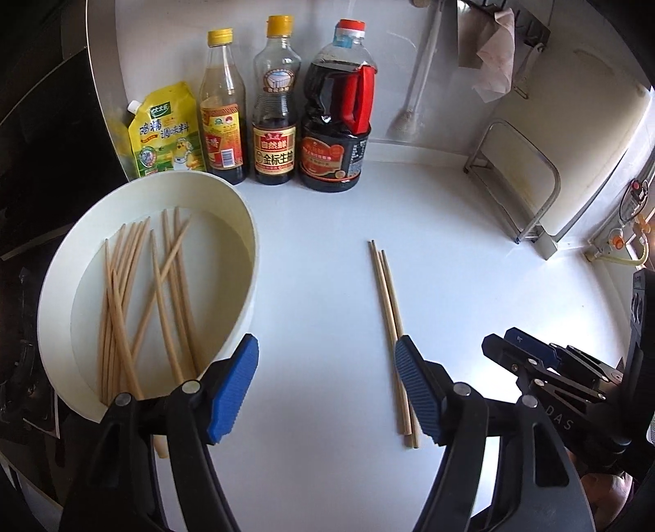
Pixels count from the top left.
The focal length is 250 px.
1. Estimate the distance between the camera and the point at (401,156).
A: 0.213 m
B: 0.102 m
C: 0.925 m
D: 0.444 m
D
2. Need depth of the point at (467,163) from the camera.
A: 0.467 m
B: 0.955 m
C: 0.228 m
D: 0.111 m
A
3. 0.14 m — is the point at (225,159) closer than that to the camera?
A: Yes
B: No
B
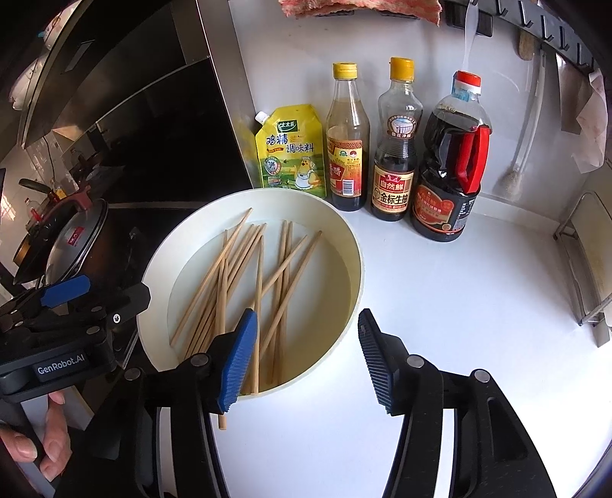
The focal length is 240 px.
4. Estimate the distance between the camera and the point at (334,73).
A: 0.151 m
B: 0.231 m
B
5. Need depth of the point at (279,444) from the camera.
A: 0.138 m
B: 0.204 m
B
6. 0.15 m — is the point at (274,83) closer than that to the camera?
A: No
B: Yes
A
